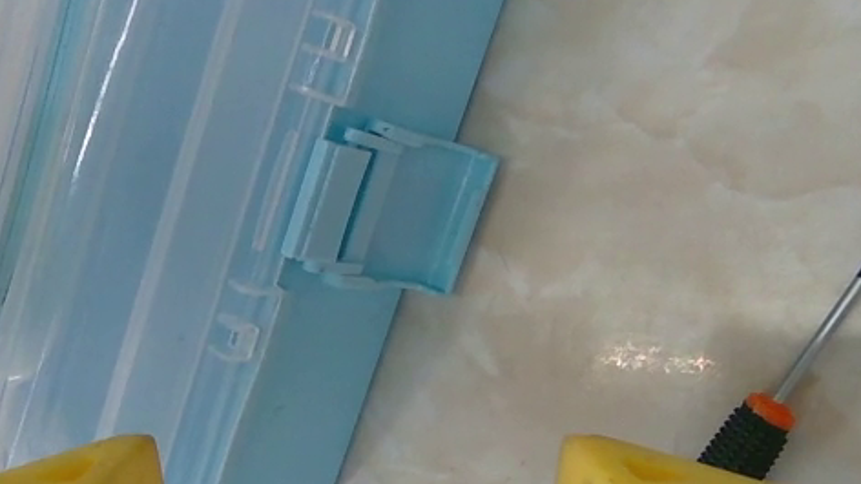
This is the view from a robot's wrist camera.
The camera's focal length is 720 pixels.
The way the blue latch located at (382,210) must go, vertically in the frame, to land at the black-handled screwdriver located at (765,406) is down.
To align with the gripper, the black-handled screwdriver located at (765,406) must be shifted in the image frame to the left.
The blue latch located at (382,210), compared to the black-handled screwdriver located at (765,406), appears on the left side in the image.
